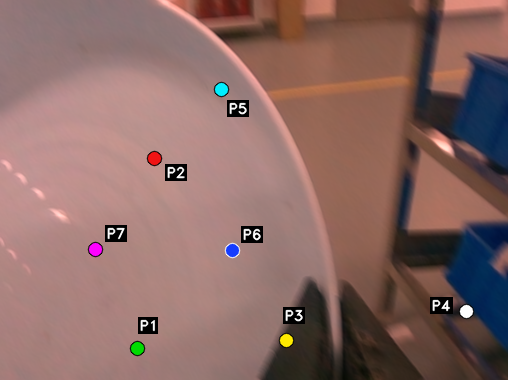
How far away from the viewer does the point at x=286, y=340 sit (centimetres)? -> In this image, the depth of the point at x=286, y=340 is roughly 7.9 centimeters.
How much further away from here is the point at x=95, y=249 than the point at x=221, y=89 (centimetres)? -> Subtracting the depth of the point at x=221, y=89 from that of the point at x=95, y=249 gives 2.3 centimeters.
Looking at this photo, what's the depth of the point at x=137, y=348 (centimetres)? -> Along the camera's viewing axis, the point at x=137, y=348 is 12.2 centimeters out.
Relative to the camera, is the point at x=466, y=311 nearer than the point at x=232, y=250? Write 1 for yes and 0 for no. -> 0
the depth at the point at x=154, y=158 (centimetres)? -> The point at x=154, y=158 is at a depth of 13.0 centimeters.
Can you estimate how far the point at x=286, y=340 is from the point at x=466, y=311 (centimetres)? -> The actual distance between the point at x=466, y=311 and the point at x=286, y=340 is close to 126.8 centimeters.
